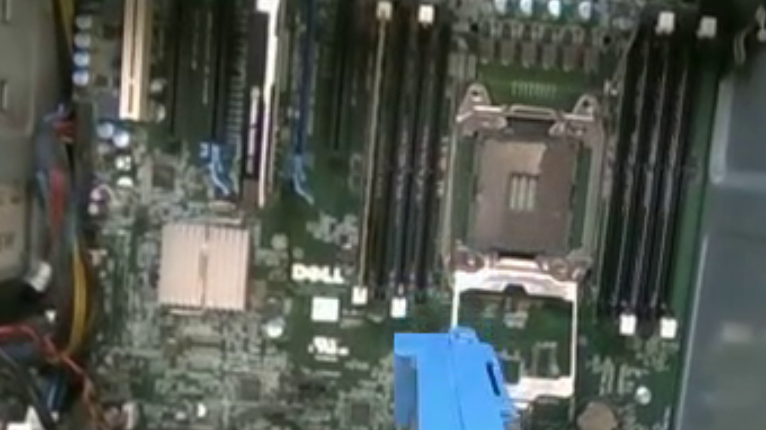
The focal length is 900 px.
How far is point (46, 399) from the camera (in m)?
0.42
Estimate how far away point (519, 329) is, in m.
0.47
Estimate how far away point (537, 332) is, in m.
0.47
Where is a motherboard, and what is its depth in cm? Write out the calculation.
Location: (411, 104)
Edge pixels: (98, 132), (703, 169)
Apparent span = sqrt((703 - 98)^2 + (169 - 132)^2) = 606 px
Actual span ≈ 30.9 cm
Depth = focal length * actual span / apparent span = 900 * 30.9 / 606 = 45.9 cm
